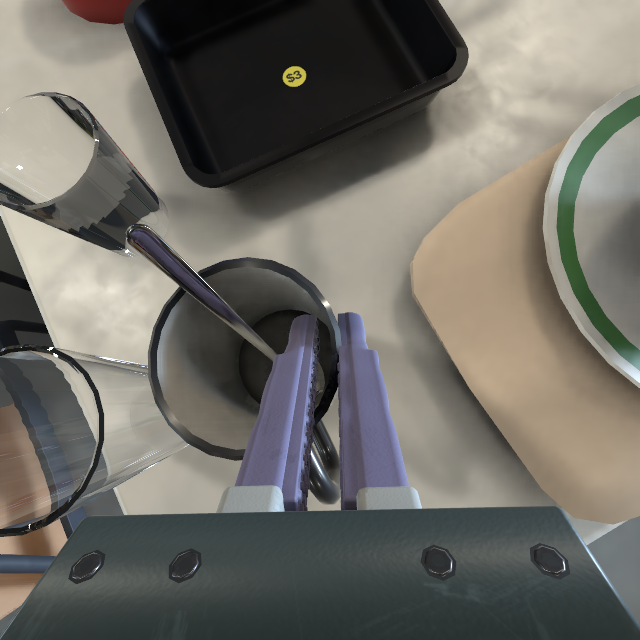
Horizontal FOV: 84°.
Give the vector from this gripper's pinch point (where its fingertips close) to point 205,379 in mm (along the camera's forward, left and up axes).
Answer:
(12, 62, -26)

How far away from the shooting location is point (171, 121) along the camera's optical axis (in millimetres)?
274

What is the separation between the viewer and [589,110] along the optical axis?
298 millimetres

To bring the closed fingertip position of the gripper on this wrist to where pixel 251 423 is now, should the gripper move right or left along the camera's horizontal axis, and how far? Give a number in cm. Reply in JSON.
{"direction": "left", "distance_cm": 3.9}

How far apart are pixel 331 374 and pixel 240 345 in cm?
11.0

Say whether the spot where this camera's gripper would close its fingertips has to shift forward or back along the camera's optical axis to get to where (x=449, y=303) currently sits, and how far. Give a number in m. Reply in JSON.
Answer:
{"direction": "forward", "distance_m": 0.082}

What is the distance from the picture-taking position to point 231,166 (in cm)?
30.9

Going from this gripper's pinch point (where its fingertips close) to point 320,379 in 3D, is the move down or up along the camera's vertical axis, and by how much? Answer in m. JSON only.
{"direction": "down", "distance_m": 0.032}

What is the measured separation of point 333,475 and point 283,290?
92mm

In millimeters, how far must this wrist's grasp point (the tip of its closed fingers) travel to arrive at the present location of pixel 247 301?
51

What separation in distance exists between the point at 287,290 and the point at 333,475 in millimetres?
91

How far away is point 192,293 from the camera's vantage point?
144 millimetres

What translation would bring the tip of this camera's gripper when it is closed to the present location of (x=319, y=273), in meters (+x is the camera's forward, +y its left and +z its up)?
(0.122, 0.004, 0.043)

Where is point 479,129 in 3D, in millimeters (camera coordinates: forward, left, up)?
(302, -136, 163)

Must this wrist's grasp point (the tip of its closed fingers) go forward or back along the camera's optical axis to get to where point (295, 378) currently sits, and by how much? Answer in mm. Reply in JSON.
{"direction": "back", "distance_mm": 54}

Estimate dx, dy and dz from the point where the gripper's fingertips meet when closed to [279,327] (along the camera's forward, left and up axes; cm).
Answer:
(5.9, 3.0, 0.0)

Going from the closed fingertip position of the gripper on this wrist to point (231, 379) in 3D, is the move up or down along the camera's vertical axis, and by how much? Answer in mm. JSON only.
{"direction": "down", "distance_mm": 31}

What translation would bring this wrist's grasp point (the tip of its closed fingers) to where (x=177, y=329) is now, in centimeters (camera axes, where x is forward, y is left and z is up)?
(-1.3, 6.7, 0.0)

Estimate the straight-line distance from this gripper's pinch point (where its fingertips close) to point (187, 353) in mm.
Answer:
68

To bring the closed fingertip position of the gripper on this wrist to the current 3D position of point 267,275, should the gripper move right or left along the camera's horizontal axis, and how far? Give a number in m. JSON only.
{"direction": "left", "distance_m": 0.027}
